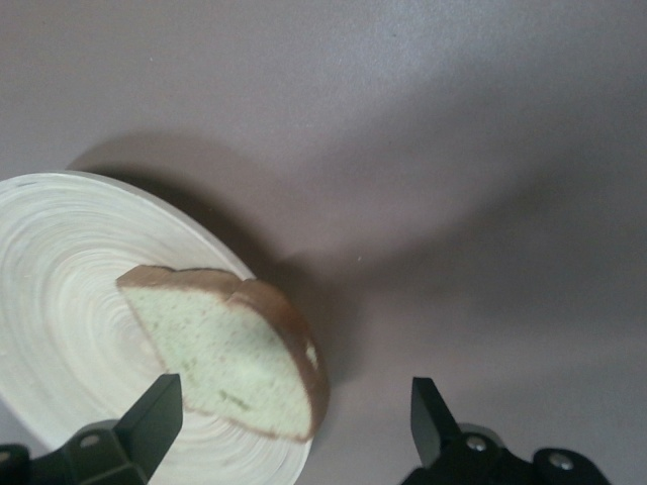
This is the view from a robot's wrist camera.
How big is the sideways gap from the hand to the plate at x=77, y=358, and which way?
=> 20.5 centimeters to the left, more or less.
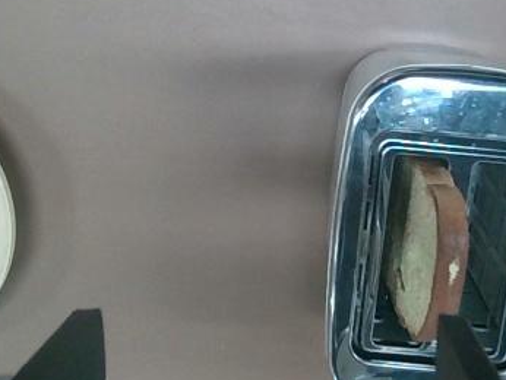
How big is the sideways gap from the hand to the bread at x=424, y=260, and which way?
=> 7.9 centimeters to the right, more or less.
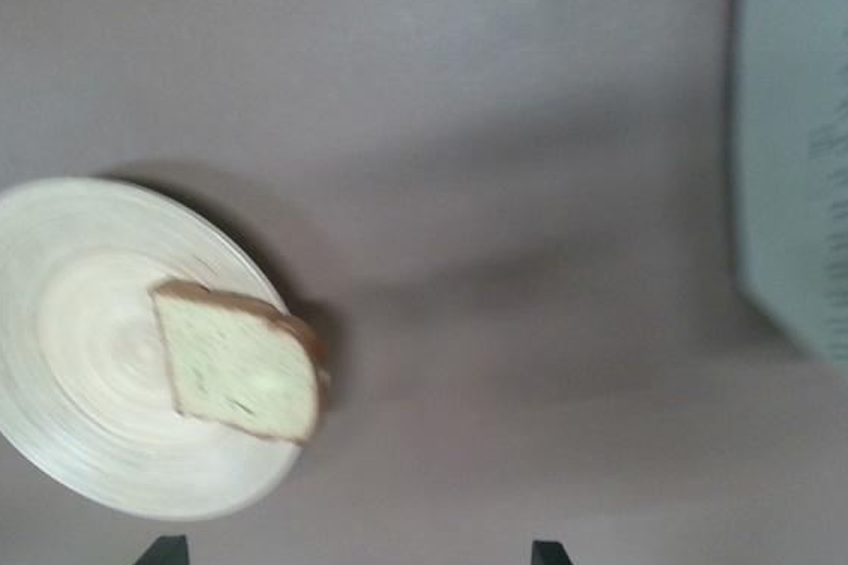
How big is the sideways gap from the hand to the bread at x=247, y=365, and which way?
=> 10.3 centimeters to the left, more or less.
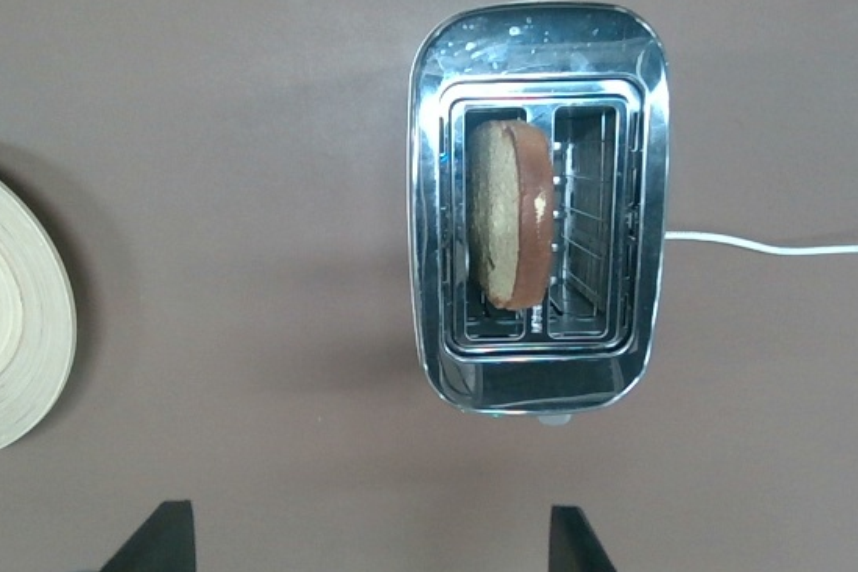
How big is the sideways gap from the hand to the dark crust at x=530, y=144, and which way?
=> 7.0 centimeters to the right, more or less.
